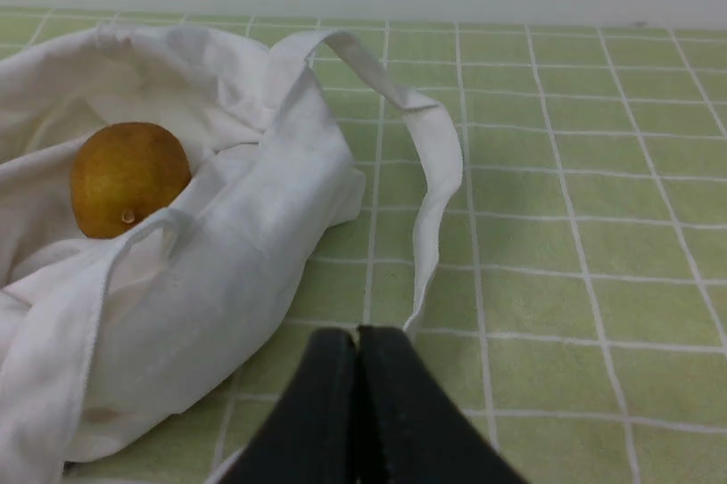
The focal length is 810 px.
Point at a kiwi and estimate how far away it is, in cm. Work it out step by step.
Location: (128, 177)
Opposite edges: (72, 206), (178, 139)
Size in pixels = √((178 − 72)² + (206 − 139)²) = 125 px
True size ≈ 5.3 cm
Distance from the camera = focal length × true size ÷ size in pixels = 810 × 5.3 ÷ 125 = 34.3 cm
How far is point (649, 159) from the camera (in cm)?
46.4
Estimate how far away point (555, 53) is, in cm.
56.5
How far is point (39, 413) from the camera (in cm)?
22.8
